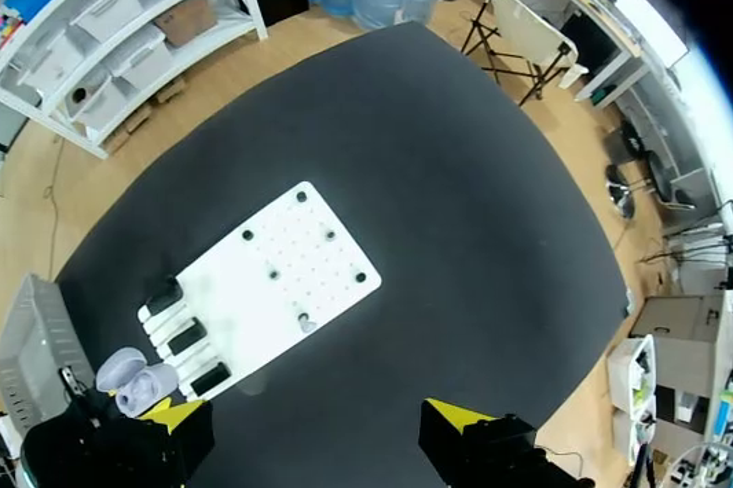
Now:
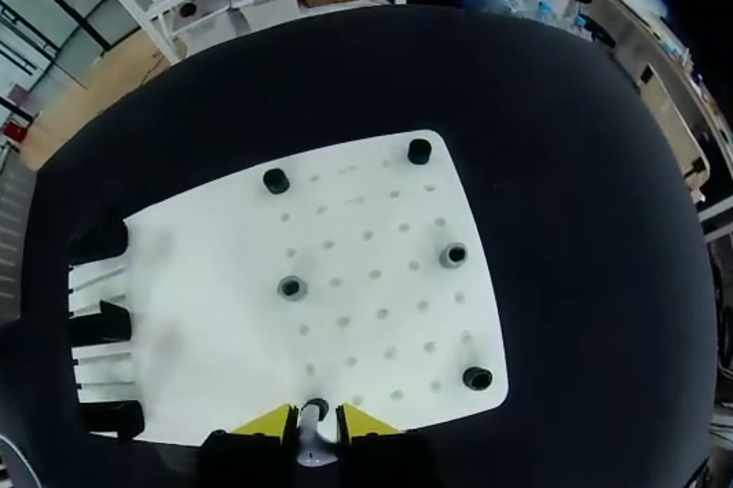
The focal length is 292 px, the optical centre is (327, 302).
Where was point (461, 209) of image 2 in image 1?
[328, 214]
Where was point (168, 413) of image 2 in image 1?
[240, 359]
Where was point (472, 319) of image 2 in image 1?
[349, 256]
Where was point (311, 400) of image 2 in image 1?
[300, 315]
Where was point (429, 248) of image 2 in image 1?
[320, 236]
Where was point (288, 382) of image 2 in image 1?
[287, 313]
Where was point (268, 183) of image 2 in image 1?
[245, 237]
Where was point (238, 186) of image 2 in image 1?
[231, 243]
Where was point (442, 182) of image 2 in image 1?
[315, 206]
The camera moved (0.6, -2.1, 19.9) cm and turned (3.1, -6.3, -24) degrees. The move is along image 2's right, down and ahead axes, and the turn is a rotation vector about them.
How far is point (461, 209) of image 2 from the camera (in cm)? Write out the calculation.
Match in image 1: (328, 214)
Lens distortion: too large to triangulate
Depth by eye ≈ 13.5 cm
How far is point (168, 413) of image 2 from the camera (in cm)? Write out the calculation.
Match in image 1: (240, 359)
Lens distortion: too large to triangulate
Depth by eye ≈ 15.0 cm
